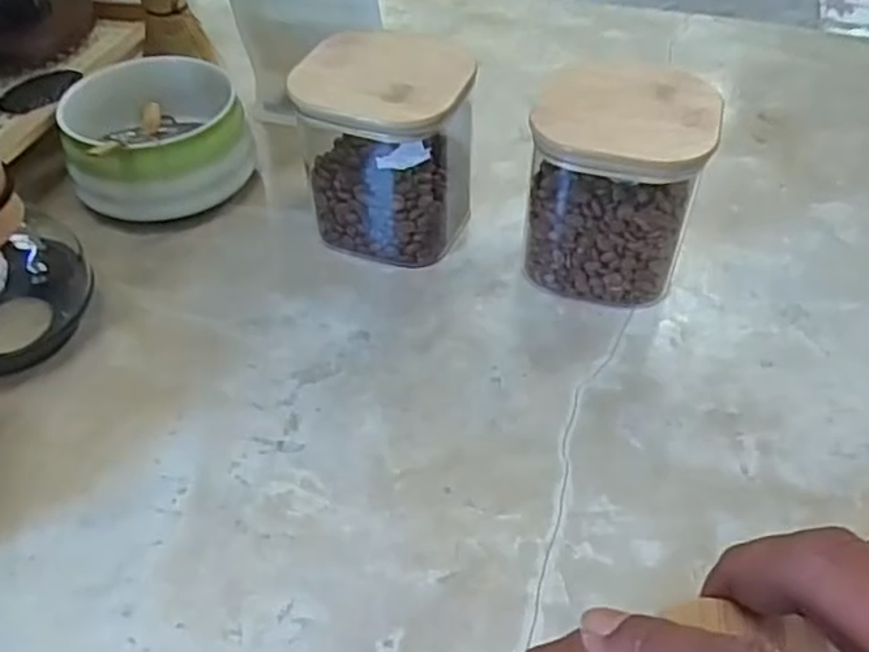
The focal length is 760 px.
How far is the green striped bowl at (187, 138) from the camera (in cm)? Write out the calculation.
Edge pixels: (59, 136), (254, 137)
Physical size ≈ 13.8 cm
Size in the image = √((254 - 59)² + (137 - 136)²) = 195 px
Distance = focal length × physical size / size in the image = 760 × 13.8 / 195 = 53.8 cm
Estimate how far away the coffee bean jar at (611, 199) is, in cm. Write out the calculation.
Edge pixels: (626, 64), (626, 308)
Physical size ≈ 14.9 cm
Size in the image = 308 - 64 = 244 px
Distance = focal length × physical size / size in the image = 760 × 14.9 / 244 = 46.4 cm
